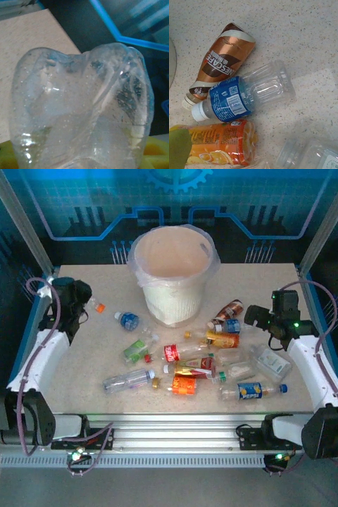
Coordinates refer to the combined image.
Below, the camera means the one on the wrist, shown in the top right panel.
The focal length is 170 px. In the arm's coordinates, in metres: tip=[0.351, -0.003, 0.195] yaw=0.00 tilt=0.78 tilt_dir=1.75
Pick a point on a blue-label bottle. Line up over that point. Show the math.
Blue-label bottle: at (248, 94)
Where the gripper would land: (291, 130)
Gap right in the image: about -0.056 m
Gap up in the image: about 0.049 m
Image right, in the arm's axes = (cos(yaw), sin(yaw)) = (cos(0.00), sin(0.00)) = (1.000, 0.000)
Image up, in the arm's axes = (-sin(yaw), cos(yaw)) = (0.000, 1.000)
Move = gap right * image right + gap up * image up = -0.056 * (1.000, 0.000) + 0.049 * (0.000, 1.000) = (-0.056, 0.049) m
New position = tip + move = (0.351, -0.003) + (-0.056, 0.049) = (0.295, 0.046) m
Length of the move = sqrt((-0.056)^2 + 0.049^2) = 0.074 m
Already lined up (within 0.02 m)? 0.074 >= 0.02, so no
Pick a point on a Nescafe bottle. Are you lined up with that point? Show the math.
Nescafe bottle: at (220, 63)
Where the gripper would land: (291, 130)
Gap right in the image: about -0.104 m
Gap up in the image: about 0.101 m
Image right, in the arm's axes = (cos(yaw), sin(yaw)) = (cos(0.00), sin(0.00)) = (1.000, 0.000)
Image up, in the arm's axes = (-sin(yaw), cos(yaw)) = (0.000, 1.000)
Move = gap right * image right + gap up * image up = -0.104 * (1.000, 0.000) + 0.101 * (0.000, 1.000) = (-0.104, 0.101) m
New position = tip + move = (0.351, -0.003) + (-0.104, 0.101) = (0.247, 0.098) m
Length of the move = sqrt((-0.104)^2 + 0.101^2) = 0.145 m
Lined up (within 0.02 m)? 0.145 >= 0.02, so no
